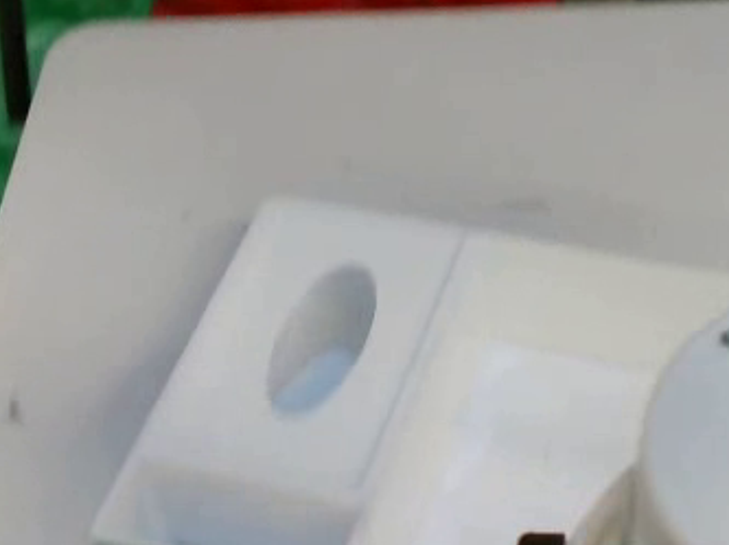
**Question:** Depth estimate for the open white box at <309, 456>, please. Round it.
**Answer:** Roughly 0.54 m.

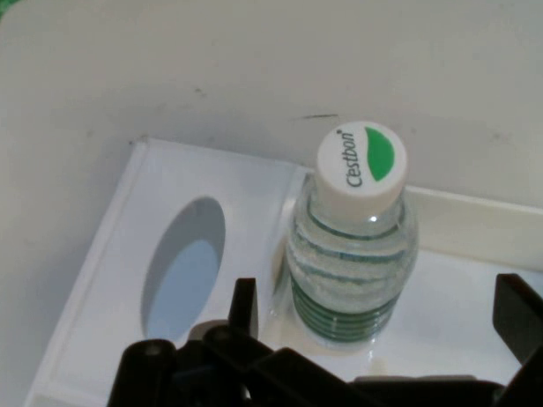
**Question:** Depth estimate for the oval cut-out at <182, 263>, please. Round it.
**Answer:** Roughly 0.37 m.

